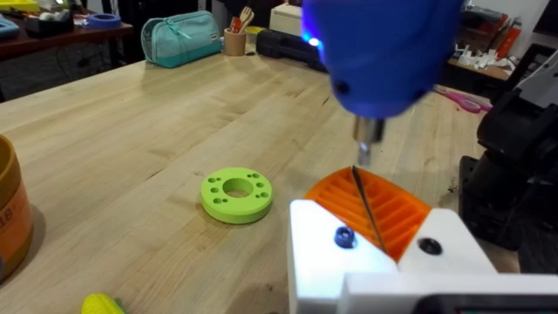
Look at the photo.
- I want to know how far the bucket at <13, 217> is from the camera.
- Looks like 268 mm.
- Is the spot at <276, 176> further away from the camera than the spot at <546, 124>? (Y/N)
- Y
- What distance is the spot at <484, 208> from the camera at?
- Somewhere near 432 mm.
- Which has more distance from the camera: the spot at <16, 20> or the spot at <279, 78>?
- The farther one is the spot at <16, 20>.
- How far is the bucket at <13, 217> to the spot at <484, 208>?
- Best guess: 532 mm.
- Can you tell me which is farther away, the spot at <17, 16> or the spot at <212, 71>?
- I think the spot at <17, 16>.
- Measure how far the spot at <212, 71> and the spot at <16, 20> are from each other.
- I get 855 mm.
